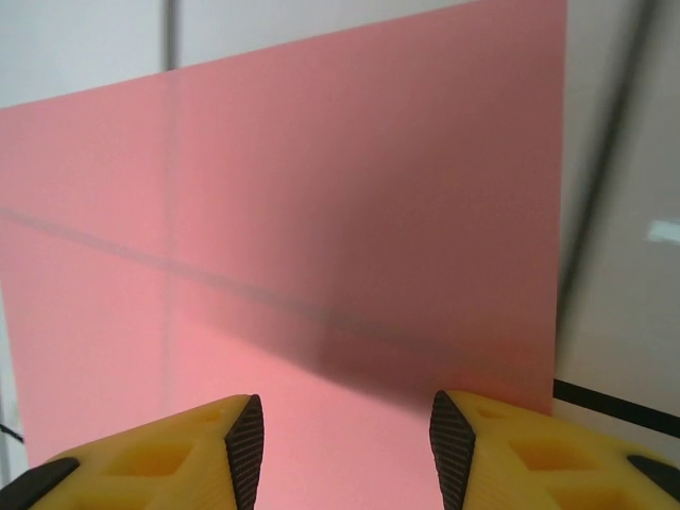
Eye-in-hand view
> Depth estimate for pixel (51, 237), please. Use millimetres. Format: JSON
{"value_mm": 142}
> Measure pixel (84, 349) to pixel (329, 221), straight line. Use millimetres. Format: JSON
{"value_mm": 110}
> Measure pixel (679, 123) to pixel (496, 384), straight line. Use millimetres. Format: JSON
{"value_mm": 55}
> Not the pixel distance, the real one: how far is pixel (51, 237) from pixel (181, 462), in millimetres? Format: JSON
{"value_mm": 111}
